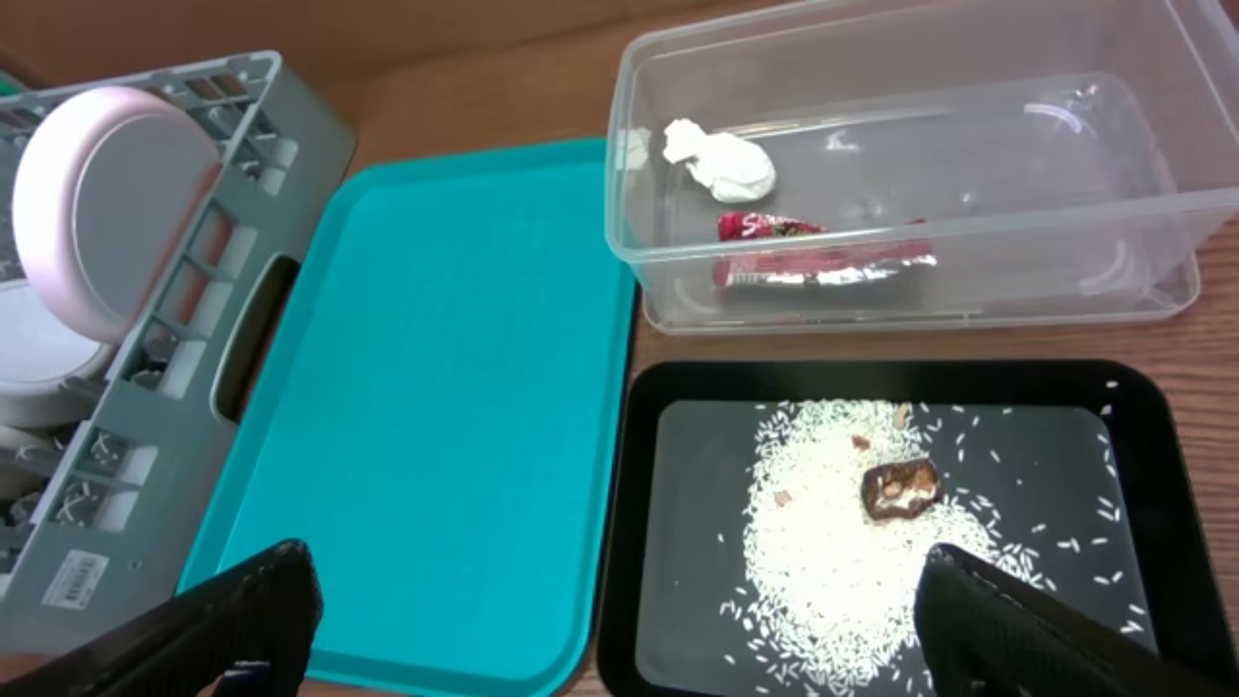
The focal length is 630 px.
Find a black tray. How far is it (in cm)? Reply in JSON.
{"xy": [659, 560], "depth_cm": 36.6}
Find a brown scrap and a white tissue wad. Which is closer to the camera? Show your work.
Brown scrap: at (901, 488), depth ≈ 32.8 cm
White tissue wad: at (721, 161), depth ≈ 44.3 cm
Depths: 32.8 < 44.3
Closer to the camera: brown scrap
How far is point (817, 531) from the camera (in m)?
0.347
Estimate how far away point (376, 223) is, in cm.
56.4
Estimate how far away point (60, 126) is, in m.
0.390
